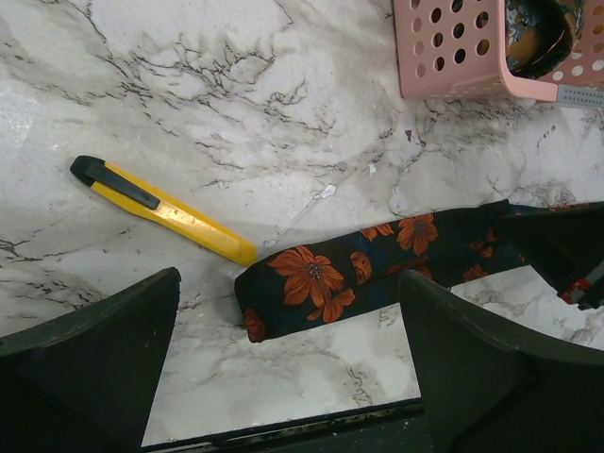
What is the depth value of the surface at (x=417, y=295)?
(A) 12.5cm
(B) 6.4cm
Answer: A
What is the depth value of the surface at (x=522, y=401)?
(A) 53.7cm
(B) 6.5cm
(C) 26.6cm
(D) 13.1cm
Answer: B
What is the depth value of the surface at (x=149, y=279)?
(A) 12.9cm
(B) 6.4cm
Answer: A
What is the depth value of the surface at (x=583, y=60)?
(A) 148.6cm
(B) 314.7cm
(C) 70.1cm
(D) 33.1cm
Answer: D
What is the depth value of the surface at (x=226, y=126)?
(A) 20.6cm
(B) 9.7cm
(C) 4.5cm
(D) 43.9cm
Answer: A
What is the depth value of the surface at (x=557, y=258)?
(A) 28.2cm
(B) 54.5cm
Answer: A
